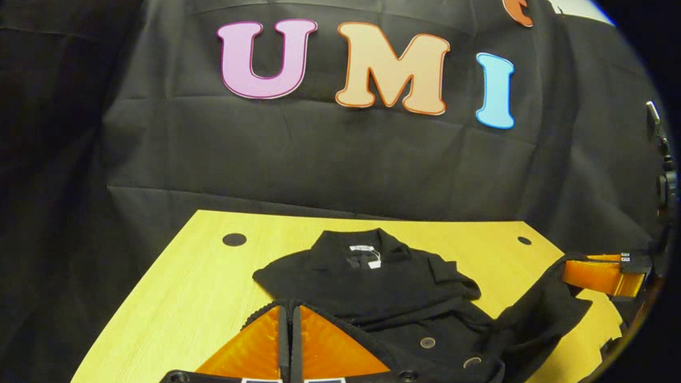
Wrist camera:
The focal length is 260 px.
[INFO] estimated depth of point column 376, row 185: 75 centimetres
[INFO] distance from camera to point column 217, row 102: 65 centimetres
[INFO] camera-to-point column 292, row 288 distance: 35 centimetres
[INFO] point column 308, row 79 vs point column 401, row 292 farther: point column 308, row 79
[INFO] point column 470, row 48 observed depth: 63 centimetres
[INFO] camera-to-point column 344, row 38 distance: 60 centimetres
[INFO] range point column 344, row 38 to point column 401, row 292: 70 centimetres
